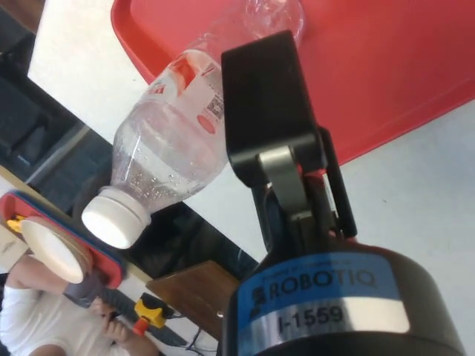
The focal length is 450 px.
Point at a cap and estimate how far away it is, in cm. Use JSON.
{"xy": [114, 216], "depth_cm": 23.6}
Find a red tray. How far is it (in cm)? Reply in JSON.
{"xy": [388, 64], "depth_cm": 35.3}
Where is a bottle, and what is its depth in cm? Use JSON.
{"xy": [168, 153], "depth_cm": 25.5}
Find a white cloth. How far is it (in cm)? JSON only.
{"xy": [37, 319], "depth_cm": 167.7}
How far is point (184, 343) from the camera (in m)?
1.49
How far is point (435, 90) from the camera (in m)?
0.35
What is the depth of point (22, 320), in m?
1.64
